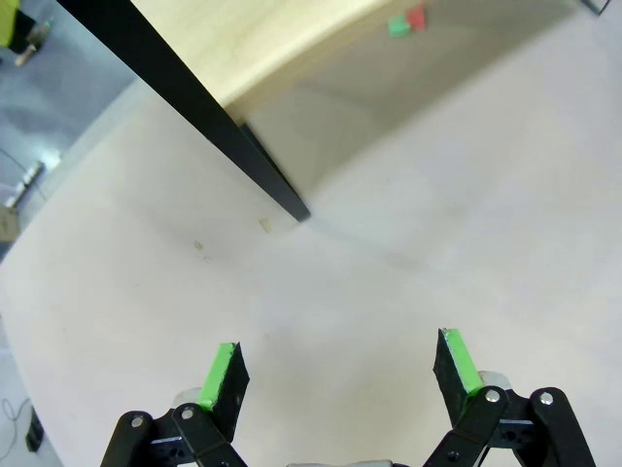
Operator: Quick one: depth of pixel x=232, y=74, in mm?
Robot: 107 millimeters
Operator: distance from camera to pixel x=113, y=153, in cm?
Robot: 30.9 centimeters
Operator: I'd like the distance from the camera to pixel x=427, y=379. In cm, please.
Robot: 23.3 centimeters
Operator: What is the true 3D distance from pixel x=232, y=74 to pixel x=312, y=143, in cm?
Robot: 16.8 centimeters
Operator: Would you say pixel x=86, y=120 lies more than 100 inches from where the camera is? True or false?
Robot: False
